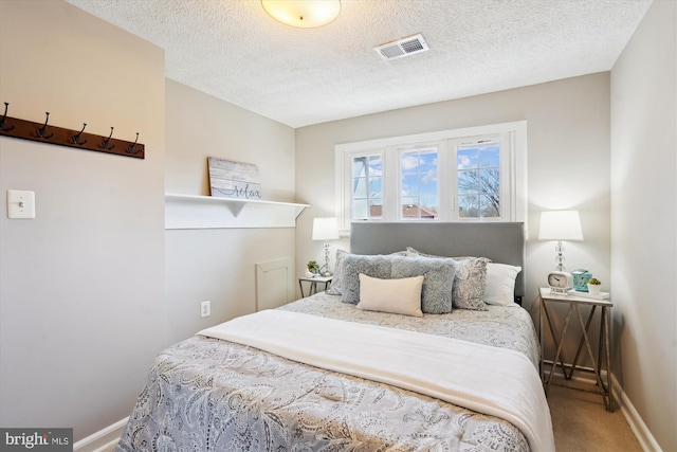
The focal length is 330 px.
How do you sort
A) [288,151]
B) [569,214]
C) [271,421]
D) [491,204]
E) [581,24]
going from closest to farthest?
[271,421] < [581,24] < [569,214] < [491,204] < [288,151]

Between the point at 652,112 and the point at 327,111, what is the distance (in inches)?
98.5

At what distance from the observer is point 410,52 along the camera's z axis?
86.9 inches

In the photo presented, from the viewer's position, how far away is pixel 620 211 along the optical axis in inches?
90.4

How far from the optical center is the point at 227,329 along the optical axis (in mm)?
1841

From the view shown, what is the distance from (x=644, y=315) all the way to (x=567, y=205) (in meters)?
1.04

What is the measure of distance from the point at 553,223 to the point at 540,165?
1.85 ft

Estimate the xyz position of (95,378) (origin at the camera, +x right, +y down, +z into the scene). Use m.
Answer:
(-1.36, 0.85, 1.84)

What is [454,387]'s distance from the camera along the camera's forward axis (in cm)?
119

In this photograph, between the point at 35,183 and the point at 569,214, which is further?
the point at 569,214

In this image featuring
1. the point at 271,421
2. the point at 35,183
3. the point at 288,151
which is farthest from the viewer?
the point at 288,151

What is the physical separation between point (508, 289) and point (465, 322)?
0.68m

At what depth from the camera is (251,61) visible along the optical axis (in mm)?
2332

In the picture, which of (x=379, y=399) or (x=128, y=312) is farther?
(x=128, y=312)

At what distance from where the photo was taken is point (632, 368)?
6.82 ft

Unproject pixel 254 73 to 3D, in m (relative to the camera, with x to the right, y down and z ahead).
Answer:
(-0.64, -1.16, 2.52)

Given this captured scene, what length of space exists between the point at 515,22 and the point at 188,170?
2.50m

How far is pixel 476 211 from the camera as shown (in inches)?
119

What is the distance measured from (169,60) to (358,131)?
189cm

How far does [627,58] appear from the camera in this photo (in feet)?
6.99

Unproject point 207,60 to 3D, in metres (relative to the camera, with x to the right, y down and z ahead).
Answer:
(-0.91, -1.15, 2.31)

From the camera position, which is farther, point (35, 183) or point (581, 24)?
point (581, 24)

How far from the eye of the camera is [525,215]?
2.80 m
